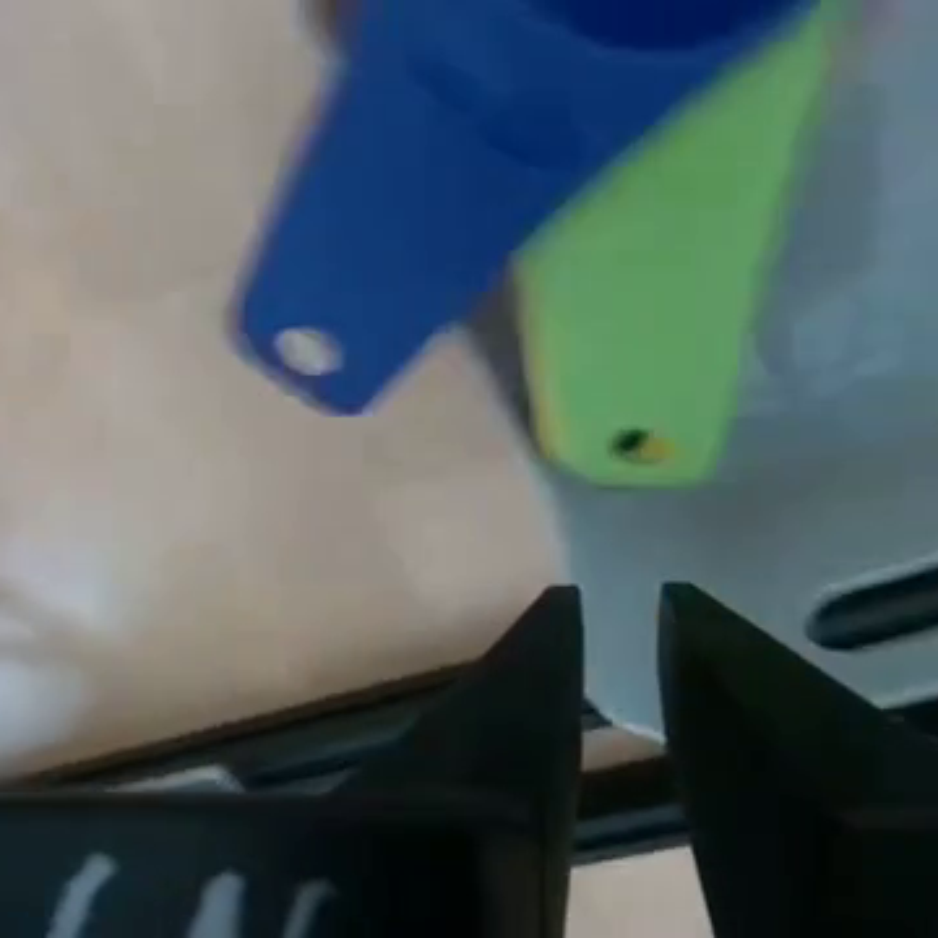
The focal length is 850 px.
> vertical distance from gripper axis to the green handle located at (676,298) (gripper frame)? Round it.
About 4 cm up.
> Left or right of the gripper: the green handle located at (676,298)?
The green handle located at (676,298)? right.
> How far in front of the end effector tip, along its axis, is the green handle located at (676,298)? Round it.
That'd be 4 cm.
